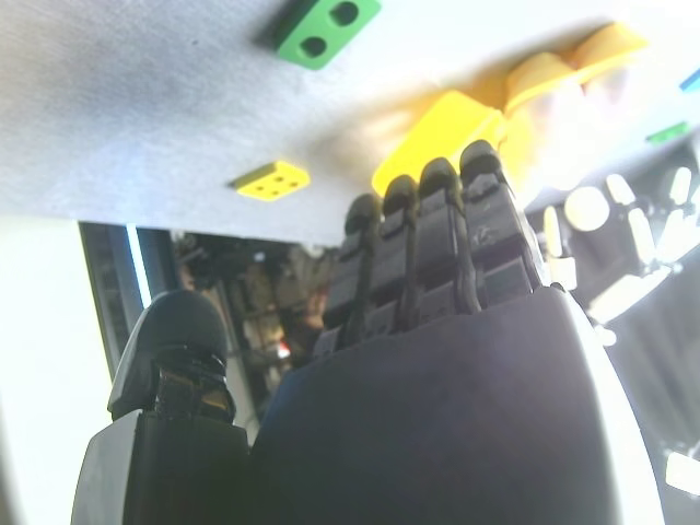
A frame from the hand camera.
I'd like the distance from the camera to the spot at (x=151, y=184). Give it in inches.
In this image, the depth of the spot at (x=151, y=184) is roughly 8.9 in.
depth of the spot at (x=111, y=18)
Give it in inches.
From the viewpoint of this photo, the spot at (x=111, y=18) is 4.6 in away.
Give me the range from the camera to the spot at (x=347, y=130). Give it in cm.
The distance from the camera to the spot at (x=347, y=130) is 23.1 cm.
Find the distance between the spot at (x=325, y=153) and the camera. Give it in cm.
Measured from the camera, the spot at (x=325, y=153) is 25.3 cm away.
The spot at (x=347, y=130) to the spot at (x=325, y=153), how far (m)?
Measured in 3D, the distance from the spot at (x=347, y=130) to the spot at (x=325, y=153) is 0.029 m.
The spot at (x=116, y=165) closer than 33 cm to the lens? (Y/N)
Y
